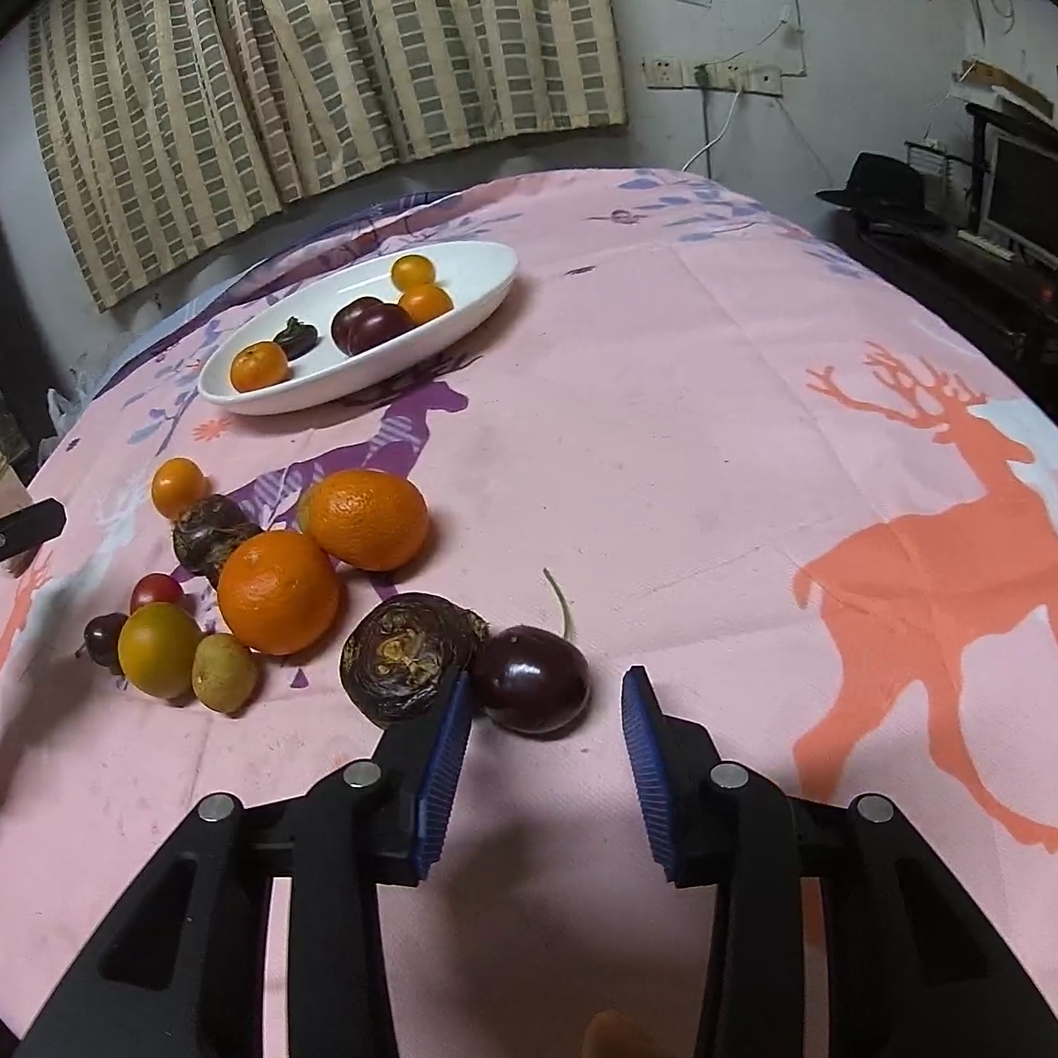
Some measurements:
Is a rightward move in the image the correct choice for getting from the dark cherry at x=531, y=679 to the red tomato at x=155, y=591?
no
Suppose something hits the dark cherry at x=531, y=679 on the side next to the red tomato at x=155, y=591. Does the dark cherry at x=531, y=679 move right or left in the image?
right
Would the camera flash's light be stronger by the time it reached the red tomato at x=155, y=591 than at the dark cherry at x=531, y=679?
no
